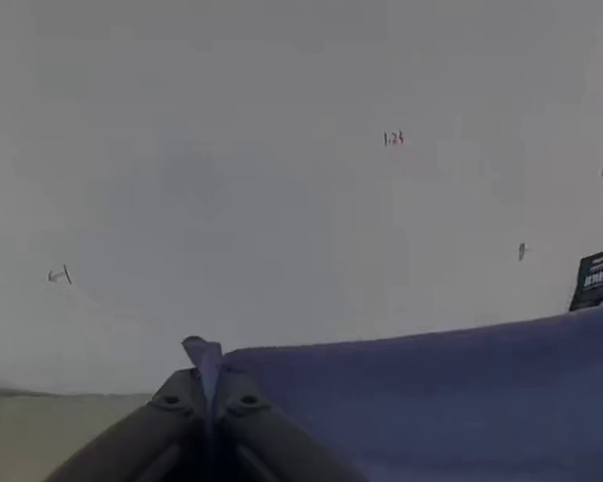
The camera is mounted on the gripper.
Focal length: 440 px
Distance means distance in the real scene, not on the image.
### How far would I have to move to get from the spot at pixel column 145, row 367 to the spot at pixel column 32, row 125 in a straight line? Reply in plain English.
Straight-line distance, the spot at pixel column 145, row 367 to the spot at pixel column 32, row 125: 527 mm.

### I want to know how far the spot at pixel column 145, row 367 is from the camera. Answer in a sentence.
The distance from the camera to the spot at pixel column 145, row 367 is 844 mm.

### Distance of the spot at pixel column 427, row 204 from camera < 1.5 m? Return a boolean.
true

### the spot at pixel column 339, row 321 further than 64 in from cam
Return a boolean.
false

